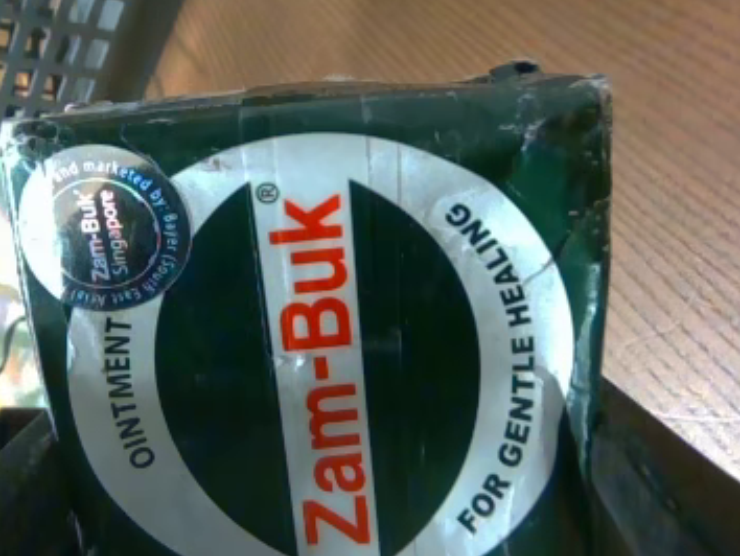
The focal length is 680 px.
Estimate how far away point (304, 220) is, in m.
0.07
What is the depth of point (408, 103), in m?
0.07
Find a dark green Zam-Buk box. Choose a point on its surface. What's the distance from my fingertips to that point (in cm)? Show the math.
Where the fingertips would meet: at (304, 428), depth ~ 9.5 cm
Dark green Zam-Buk box: at (314, 251), depth ~ 7.0 cm
Forward = object depth - fingertip depth = 7.0 - 9.5 = -2.5 cm
Right of the fingertips ~ 0.1 cm
Down from the fingertips ~ -2.7 cm
Distance = sqrt(forward**2 + right**2 + down**2) = sqrt((-2.5)**2 + 0.1**2 + (-2.7)**2) = 3.7 cm
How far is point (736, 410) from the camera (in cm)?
15.4
